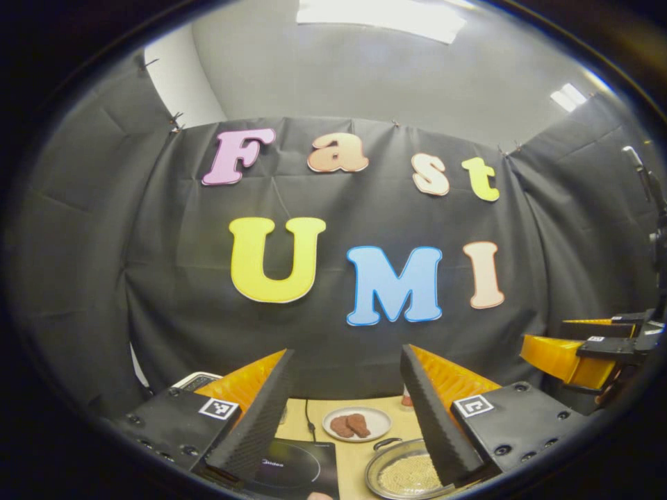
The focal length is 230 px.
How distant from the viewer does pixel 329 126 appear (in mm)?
960

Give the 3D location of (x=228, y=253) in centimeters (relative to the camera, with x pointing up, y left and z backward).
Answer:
(-1.2, 37.0, -71.7)

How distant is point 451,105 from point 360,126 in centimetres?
155.2

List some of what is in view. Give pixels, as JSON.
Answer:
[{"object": "induction cooktop", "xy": [295, 467]}]

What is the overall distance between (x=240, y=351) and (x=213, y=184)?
29.41 inches

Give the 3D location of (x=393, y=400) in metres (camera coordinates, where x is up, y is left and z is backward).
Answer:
(-0.632, -0.216, -0.618)

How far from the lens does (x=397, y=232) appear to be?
770 millimetres

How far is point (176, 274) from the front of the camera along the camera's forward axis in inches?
26.73

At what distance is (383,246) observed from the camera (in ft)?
2.469

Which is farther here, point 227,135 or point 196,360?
point 227,135

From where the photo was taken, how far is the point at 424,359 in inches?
4.62

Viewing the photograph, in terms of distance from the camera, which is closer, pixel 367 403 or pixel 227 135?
pixel 367 403

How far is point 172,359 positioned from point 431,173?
55.93 inches

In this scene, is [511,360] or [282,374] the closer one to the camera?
[282,374]

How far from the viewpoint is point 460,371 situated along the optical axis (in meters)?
0.092

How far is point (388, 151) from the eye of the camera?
0.885 meters

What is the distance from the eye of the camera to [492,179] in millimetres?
892

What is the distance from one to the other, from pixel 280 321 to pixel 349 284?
272 mm
